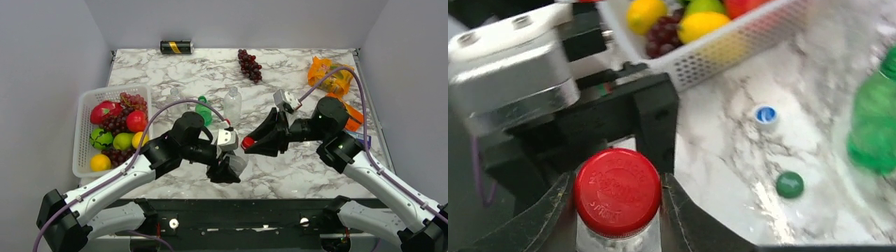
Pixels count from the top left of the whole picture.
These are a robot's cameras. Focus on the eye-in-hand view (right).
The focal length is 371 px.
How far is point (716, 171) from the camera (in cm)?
47.1
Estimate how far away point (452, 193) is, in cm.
61.2
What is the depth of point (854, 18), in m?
0.340
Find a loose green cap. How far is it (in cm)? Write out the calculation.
Position in the image: (790, 184)
Edges: (790, 171), (790, 198)
Apparent span = 198 − 171 = 27 px
Physical span ≈ 3.1 cm
Depth = focal length × physical span ÷ apparent span = 371 × 3.1 ÷ 27 = 42.6 cm
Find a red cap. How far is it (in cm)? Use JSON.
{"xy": [617, 182], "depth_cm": 12.9}
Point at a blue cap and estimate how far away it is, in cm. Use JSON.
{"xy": [764, 115], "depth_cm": 47.7}
